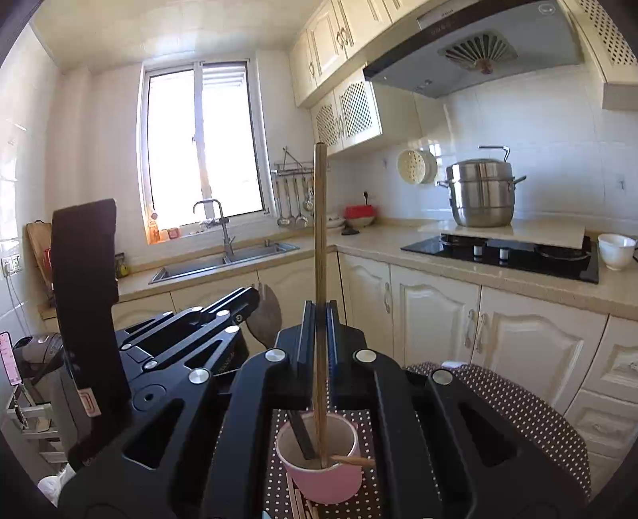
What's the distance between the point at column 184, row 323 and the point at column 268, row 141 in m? Somewhere around 1.72 metres.
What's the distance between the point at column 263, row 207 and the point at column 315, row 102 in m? Somewhere around 0.88 metres.
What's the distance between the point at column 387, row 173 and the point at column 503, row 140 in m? Somewhere around 0.90 metres.
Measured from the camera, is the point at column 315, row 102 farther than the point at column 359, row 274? Yes.
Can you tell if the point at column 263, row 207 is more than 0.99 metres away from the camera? Yes.
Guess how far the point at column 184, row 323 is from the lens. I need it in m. 0.15 metres, roughly.
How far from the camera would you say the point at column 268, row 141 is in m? 1.64 metres.
